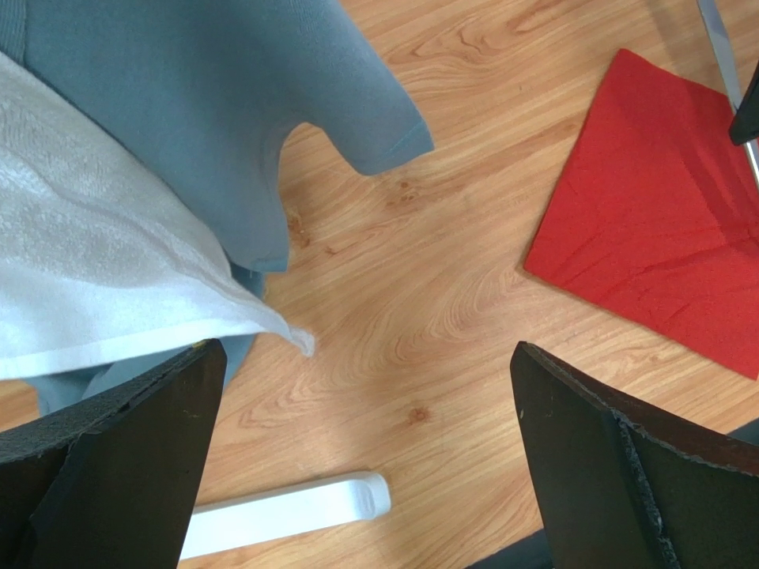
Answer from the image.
Which way must the camera pan, left or right, for the blue-grey garment seen at <202, 107> to leave the frame without ever passing the middle? Format: JSON
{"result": "right"}
After the wrist spins the camera 180 degrees about its viewing axis, where does the blue-grey garment seen at <202, 107> appear, left or right? Format: JSON
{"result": "right"}
